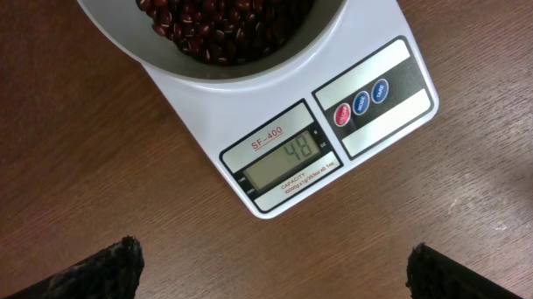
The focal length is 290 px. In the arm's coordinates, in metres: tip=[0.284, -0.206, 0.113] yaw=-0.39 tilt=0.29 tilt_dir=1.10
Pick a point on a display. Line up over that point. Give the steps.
Display: pixel (298, 151)
Spot straight below the gripper: (276, 181)
Error right in the picture: about 0.016 m
Error up in the picture: about 0.022 m
Picture right, in the arm's axes = (cos(yaw), sin(yaw)) = (cos(-0.39), sin(-0.39)) = (0.925, -0.380)
Picture up, in the arm's axes = (-sin(yaw), cos(yaw)) = (0.380, 0.925)
Move = error right * picture right + error up * picture up = 0.016 * (0.925, -0.380) + 0.022 * (0.380, 0.925) = (0.023, 0.014) m
New position = tip + move = (0.284, -0.206) + (0.023, 0.014) = (0.307, -0.192) m
Length of the move = sqrt(0.023^2 + 0.014^2) = 0.027 m
Lined up to begin with (within 0.02 m)? 0.027 >= 0.02, so no
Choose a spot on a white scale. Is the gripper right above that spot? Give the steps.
White scale: pixel (289, 125)
Spot straight below the gripper: (276, 181)
Error right in the picture: about 0.009 m
Error up in the picture: about 0.039 m
Picture right, in the arm's axes = (cos(yaw), sin(yaw)) = (cos(-0.39), sin(-0.39)) = (0.925, -0.380)
Picture up, in the arm's axes = (-sin(yaw), cos(yaw)) = (0.380, 0.925)
Move = error right * picture right + error up * picture up = 0.009 * (0.925, -0.380) + 0.039 * (0.380, 0.925) = (0.023, 0.033) m
New position = tip + move = (0.284, -0.206) + (0.023, 0.033) = (0.307, -0.173) m
Length of the move = sqrt(0.023^2 + 0.033^2) = 0.040 m
Lined up (within 0.02 m)? 0.040 >= 0.02, so no
